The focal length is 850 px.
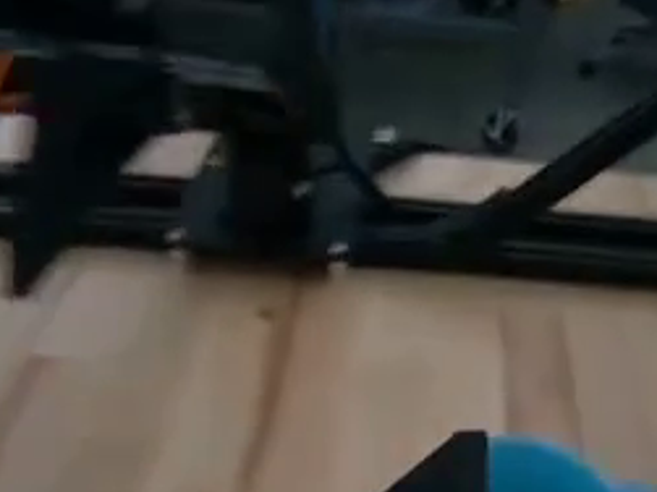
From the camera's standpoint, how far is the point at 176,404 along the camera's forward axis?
501 millimetres

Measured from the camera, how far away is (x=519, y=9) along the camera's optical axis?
3359 mm

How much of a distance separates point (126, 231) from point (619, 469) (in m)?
0.372

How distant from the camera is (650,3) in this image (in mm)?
3291

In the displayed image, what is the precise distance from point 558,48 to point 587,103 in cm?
56.1

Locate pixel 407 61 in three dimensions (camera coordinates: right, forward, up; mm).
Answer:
(312, 3314, 698)

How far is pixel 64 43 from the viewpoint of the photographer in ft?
0.941

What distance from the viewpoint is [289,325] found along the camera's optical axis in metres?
0.562

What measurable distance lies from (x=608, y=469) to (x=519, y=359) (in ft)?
0.340

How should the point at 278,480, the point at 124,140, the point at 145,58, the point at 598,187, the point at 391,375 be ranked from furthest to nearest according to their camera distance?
the point at 598,187, the point at 391,375, the point at 278,480, the point at 124,140, the point at 145,58

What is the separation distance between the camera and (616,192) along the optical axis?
0.718 metres

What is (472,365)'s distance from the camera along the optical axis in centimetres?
52.8

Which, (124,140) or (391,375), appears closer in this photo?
(124,140)

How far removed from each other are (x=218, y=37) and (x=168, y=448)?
26.7cm

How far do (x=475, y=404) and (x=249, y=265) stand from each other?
0.663 ft

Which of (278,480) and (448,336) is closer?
(278,480)

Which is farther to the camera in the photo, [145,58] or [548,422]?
[548,422]

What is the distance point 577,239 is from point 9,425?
1.300 ft

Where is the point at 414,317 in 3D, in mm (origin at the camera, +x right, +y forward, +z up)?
(59, 568, -48)

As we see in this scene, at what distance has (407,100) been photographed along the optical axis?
2988mm

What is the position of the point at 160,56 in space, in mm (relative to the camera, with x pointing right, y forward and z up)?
(-48, 279, 56)

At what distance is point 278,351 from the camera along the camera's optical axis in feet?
1.769

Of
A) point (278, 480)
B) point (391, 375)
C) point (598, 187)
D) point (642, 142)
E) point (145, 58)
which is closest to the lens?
point (145, 58)
